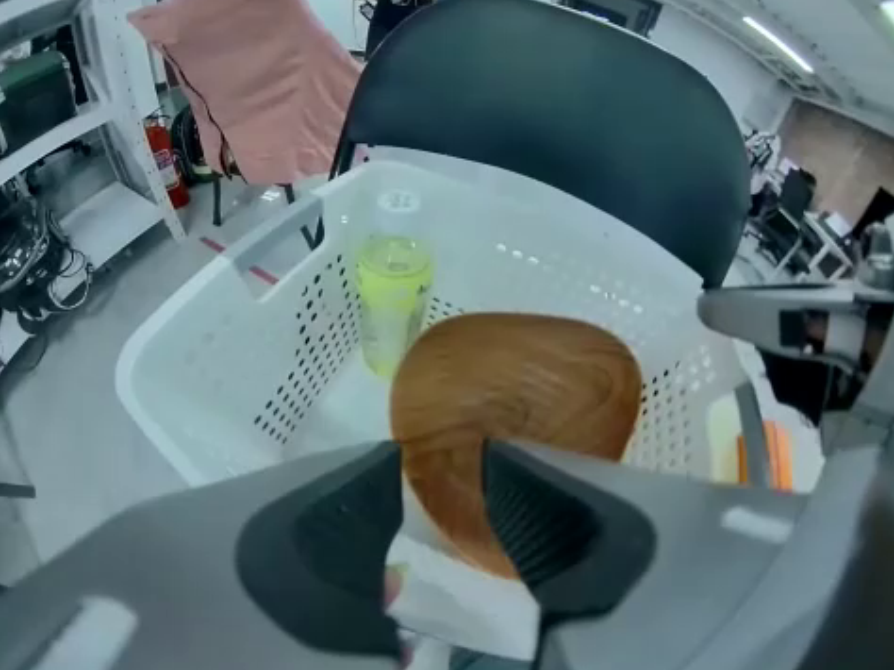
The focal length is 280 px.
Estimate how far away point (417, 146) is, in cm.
26.9
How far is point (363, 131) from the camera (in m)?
0.266
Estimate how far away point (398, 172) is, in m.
0.235
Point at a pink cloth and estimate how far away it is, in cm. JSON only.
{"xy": [285, 106], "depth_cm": 60.1}
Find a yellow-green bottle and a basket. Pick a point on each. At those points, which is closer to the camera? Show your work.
Yellow-green bottle: pixel (395, 265), depth ≈ 20.0 cm
Basket: pixel (234, 378), depth ≈ 15.9 cm
Comparison: 15.9 < 20.0
Answer: basket
